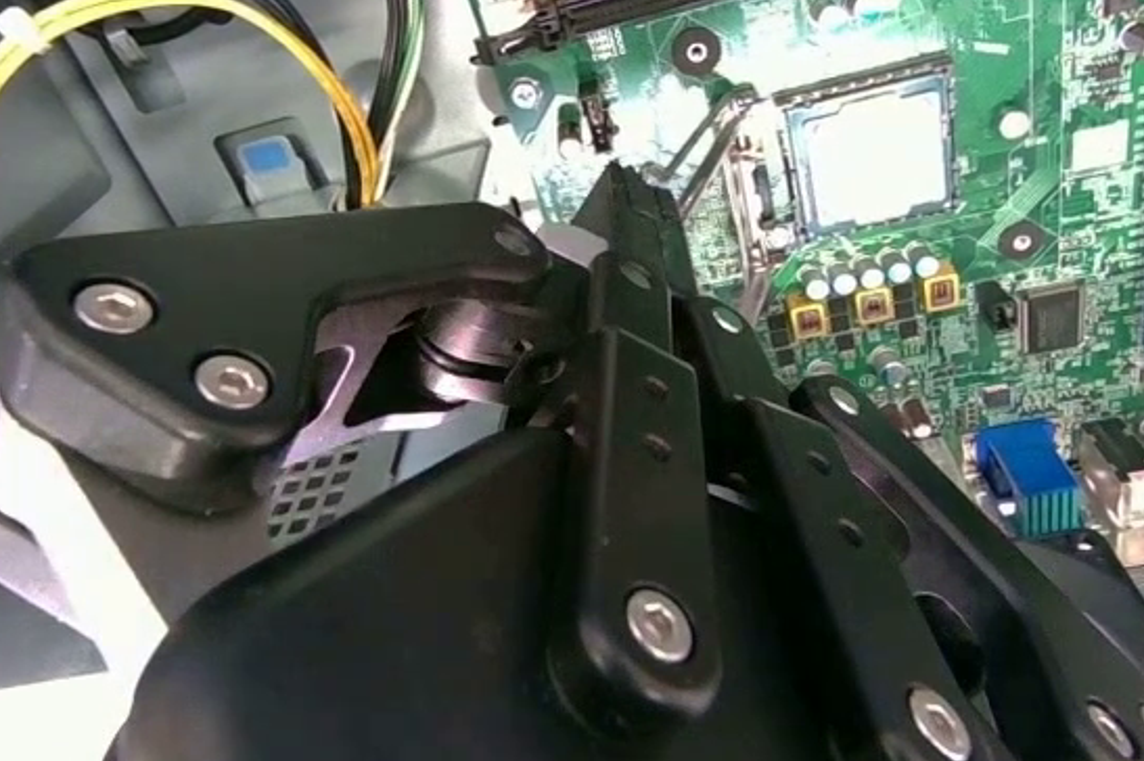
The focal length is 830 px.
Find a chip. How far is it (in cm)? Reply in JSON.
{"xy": [1046, 310], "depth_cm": 23.8}
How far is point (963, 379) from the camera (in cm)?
25.4
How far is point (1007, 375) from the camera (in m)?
0.253
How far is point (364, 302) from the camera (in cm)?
9.5
